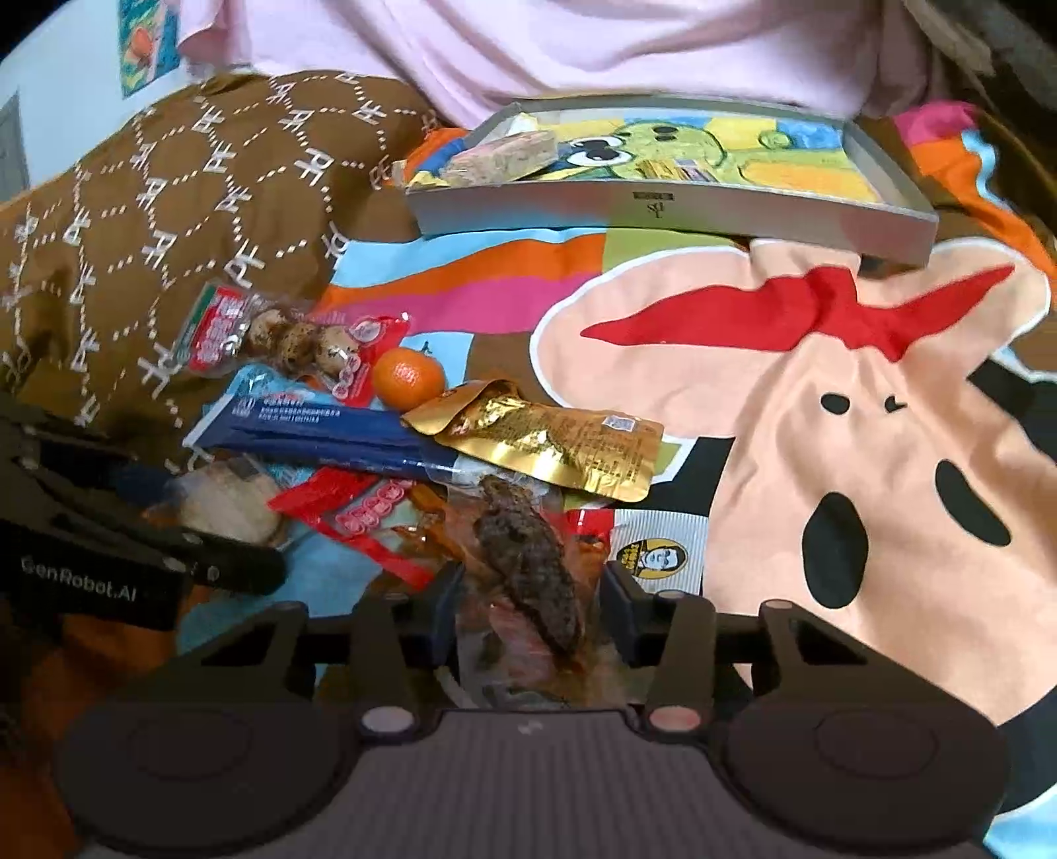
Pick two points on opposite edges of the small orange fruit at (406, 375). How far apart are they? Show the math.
True size ≈ 3.3 cm
Endpoints: (374, 392), (436, 361)
Size in the image = sqrt((436 - 374)^2 + (392 - 361)^2) = 69 px
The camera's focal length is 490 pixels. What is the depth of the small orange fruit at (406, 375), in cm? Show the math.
Depth = focal length * true size / size in the image = 490 * 3.3 / 69 = 23.4 cm
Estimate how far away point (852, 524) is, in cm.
15.6
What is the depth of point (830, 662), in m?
0.067
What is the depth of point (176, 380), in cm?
22.6
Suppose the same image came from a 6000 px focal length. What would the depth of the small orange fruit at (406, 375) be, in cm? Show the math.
Depth = focal length * true size / size in the image = 6000 * 3.3 / 69 = 287.0 cm
